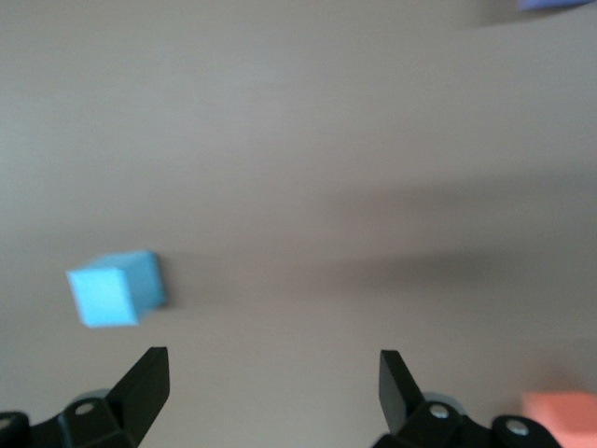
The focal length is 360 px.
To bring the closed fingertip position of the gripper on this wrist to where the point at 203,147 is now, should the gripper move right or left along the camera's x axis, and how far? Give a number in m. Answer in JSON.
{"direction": "left", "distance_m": 0.092}

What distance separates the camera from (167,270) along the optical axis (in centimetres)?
42.4

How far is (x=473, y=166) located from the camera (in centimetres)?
35.2

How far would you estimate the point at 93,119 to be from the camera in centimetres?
39.1

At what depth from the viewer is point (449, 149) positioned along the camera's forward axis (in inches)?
13.84

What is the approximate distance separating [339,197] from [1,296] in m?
0.453

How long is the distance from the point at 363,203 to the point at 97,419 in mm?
310

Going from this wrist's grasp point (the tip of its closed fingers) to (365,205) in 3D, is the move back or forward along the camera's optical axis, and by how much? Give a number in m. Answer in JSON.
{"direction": "forward", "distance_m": 0.212}

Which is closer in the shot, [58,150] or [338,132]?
[338,132]

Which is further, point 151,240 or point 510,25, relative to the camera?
point 151,240

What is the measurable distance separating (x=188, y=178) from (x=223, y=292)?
13.6 cm

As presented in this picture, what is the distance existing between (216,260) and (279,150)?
0.473 ft

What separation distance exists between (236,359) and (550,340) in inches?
13.97

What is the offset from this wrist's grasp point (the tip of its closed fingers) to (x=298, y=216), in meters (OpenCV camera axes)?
(0.009, -0.070, 0.224)

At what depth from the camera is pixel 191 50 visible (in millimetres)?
361

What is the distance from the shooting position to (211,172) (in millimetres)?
388

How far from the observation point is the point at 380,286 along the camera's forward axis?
15.54 inches

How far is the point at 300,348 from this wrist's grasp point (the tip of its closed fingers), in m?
0.276

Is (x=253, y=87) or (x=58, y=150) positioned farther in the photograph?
(x=58, y=150)

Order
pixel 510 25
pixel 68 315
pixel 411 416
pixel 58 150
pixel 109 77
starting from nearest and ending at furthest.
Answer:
pixel 411 416 < pixel 510 25 < pixel 109 77 < pixel 58 150 < pixel 68 315

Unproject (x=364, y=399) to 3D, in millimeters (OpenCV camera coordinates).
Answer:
(76, 209, 432)

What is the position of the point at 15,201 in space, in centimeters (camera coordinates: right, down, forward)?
(-34.1, -2.9, 42.7)

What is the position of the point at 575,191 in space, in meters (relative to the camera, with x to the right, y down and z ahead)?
(0.265, -0.033, 0.346)

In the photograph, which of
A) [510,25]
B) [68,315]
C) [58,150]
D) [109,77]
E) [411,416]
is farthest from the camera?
[68,315]

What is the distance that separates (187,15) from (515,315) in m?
0.458

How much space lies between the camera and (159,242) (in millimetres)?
417

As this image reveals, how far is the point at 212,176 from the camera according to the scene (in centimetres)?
39.0
